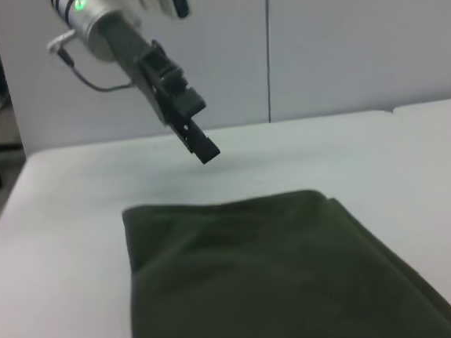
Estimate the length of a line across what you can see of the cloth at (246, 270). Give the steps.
True span ≈ 24.5 cm
Opposite edges: (132, 270), (412, 270)
Apparent span = 412 − 132 = 280 px
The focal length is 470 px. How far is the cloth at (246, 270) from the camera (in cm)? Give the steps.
Depth = focal length × true span / apparent span = 470 × 24.5 / 280 = 41.1 cm
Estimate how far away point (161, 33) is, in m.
0.737
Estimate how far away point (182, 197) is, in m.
0.582
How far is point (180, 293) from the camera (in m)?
0.391
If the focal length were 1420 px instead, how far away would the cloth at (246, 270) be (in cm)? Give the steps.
Depth = focal length × true span / apparent span = 1420 × 24.5 / 280 = 124.2 cm
